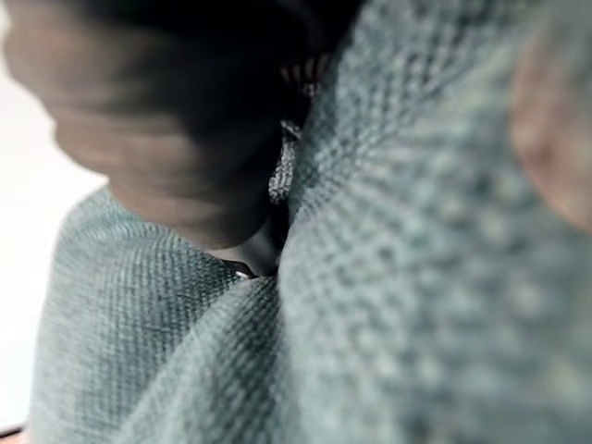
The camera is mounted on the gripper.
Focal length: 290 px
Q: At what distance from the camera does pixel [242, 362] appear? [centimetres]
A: about 7.2 centimetres
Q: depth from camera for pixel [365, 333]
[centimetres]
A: about 6.3 centimetres
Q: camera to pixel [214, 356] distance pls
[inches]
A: about 2.9 inches
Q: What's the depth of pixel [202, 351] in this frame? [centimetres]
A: about 7.7 centimetres
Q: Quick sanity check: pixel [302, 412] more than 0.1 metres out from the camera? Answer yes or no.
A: no
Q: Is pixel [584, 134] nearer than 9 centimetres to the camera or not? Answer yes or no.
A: yes
